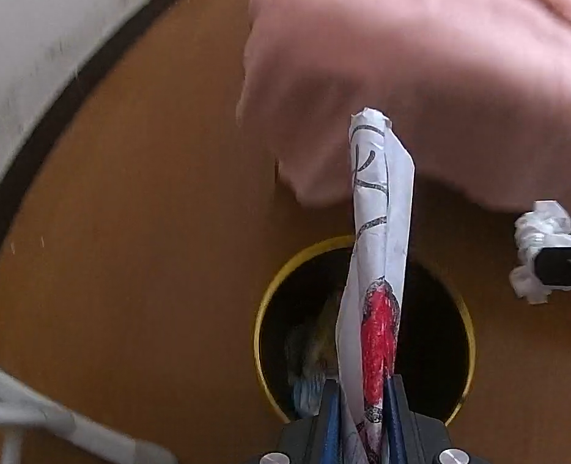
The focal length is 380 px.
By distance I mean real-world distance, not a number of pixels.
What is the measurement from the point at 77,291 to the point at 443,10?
2.437 ft

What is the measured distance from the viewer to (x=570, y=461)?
480 mm

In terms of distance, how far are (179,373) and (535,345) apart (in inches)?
26.84

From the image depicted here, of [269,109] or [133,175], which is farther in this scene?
[133,175]

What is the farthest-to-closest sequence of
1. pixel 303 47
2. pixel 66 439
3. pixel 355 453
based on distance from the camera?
pixel 66 439 → pixel 303 47 → pixel 355 453

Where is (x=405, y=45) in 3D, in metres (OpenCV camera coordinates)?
(0.109, -0.193, 0.333)

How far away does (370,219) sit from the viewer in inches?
4.95

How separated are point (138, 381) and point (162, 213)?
0.316 metres

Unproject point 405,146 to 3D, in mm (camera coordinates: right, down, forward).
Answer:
(141, -108, 433)

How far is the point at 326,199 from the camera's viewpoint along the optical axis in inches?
19.24

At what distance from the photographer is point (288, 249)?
0.684m

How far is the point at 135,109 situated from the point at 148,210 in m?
0.308

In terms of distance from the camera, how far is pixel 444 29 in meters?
0.338

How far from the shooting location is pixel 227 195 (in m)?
0.735

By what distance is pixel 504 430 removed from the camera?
1.730 ft

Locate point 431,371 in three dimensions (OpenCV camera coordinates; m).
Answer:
(0.199, 0.190, 0.462)

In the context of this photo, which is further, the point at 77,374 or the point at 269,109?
the point at 77,374

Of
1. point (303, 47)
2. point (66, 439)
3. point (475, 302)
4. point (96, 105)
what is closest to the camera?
point (303, 47)

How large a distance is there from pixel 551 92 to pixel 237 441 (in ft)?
2.146

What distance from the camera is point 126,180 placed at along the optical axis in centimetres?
75.3

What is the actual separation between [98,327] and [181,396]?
205 mm

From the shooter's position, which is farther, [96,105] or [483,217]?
[96,105]

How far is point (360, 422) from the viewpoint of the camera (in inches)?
3.68
